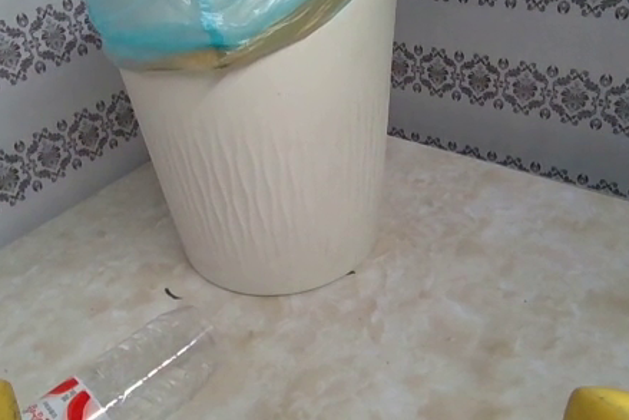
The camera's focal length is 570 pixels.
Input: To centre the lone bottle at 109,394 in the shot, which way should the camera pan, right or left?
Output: Left.
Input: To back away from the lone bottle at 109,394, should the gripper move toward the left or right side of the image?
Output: Right.
